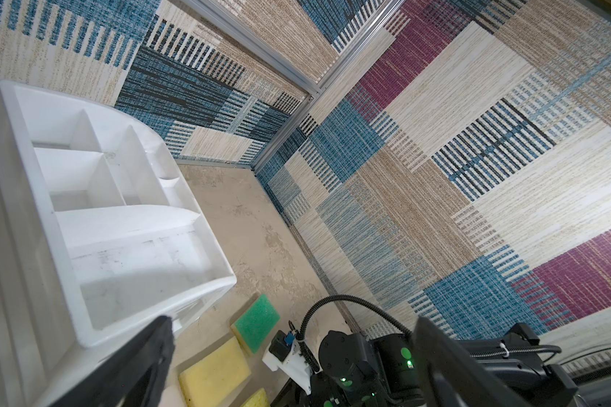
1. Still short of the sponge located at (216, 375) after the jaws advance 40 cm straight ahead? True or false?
false
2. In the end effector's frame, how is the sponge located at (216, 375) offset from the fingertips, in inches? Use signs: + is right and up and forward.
(-5.4, -14.4, 7.0)
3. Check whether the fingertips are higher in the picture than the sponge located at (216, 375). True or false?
true
